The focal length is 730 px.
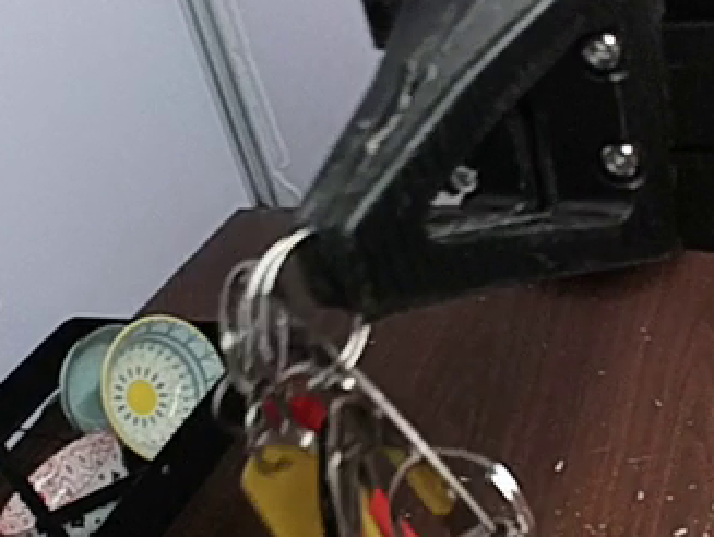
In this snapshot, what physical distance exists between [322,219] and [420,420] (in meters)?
0.494

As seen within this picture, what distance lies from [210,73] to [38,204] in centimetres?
32.2

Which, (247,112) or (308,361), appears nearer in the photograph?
(308,361)

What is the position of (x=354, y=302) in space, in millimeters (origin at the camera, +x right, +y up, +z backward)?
(0, -4, -95)

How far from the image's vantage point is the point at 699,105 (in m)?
0.125

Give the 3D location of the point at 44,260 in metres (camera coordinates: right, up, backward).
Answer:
(-0.334, 0.009, -0.738)

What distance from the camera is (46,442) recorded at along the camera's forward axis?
0.661 meters

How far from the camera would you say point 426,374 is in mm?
615

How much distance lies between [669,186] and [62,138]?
739mm

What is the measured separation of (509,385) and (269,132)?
55.9 cm

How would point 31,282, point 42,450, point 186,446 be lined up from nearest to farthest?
1. point 186,446
2. point 42,450
3. point 31,282

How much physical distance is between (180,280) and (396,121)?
808 millimetres

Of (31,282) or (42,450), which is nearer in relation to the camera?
(42,450)

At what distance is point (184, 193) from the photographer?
92.0cm

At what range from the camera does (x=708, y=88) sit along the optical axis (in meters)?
0.123

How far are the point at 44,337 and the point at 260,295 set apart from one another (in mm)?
723

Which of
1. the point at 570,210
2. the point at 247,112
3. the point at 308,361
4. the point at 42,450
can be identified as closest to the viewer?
the point at 308,361

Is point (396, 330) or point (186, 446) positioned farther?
point (396, 330)

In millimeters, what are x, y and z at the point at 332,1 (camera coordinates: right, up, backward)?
(-29, 319, -839)

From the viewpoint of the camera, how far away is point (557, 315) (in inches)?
25.00

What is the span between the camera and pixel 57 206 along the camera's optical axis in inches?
29.44

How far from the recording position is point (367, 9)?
0.160m

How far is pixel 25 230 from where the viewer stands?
71.4 cm
